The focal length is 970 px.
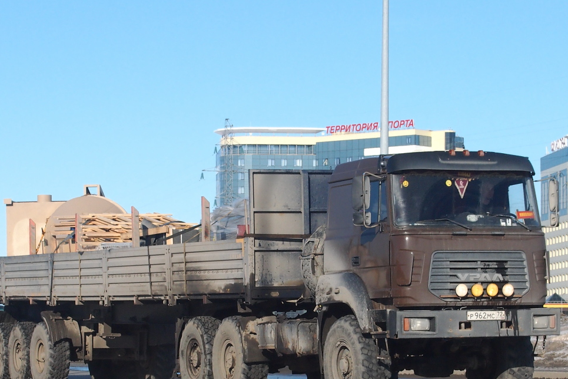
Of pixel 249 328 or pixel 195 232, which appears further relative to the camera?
pixel 195 232

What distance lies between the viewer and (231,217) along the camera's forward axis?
55.9 ft

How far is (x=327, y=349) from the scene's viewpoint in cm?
1284

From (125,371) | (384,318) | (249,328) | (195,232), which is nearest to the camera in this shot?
(384,318)

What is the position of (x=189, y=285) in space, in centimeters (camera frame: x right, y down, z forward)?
(-152, 155, 1569)

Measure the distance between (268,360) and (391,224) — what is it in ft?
12.6

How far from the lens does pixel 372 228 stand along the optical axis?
40.3ft

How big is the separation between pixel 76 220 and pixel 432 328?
34.4 feet

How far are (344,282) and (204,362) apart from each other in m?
3.82

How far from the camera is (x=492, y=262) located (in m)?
11.8

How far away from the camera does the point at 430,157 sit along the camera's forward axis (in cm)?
1213

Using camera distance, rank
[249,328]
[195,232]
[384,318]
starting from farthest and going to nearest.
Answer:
[195,232]
[249,328]
[384,318]

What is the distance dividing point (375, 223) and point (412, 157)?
0.94 m

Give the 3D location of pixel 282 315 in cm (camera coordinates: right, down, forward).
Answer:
(-2, 188, 1454)

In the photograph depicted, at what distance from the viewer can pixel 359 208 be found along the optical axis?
1215 cm

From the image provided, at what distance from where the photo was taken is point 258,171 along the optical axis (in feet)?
49.5

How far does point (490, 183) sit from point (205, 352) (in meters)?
5.64

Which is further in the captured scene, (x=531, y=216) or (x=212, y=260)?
(x=212, y=260)

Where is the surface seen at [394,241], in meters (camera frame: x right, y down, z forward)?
(1.34, 0.63, 11.79)

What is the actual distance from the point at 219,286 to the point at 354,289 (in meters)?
3.32

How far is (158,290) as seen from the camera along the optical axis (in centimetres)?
1651

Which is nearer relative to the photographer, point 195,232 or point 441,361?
point 441,361

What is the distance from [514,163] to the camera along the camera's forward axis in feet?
41.0
